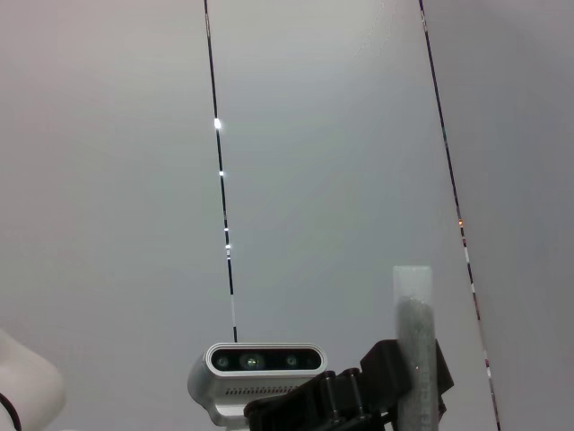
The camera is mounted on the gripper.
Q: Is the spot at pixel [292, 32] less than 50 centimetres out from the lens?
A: No.
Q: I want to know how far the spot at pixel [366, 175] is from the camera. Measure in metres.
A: Roughly 0.933 metres.
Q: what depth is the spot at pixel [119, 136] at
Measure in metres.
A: Roughly 0.875 metres.
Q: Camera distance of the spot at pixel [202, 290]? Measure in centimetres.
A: Roughly 84.8 centimetres.
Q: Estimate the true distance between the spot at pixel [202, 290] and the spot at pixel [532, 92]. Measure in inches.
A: Roughly 21.8 inches.
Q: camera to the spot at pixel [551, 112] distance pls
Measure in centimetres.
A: Roughly 70.4 centimetres.
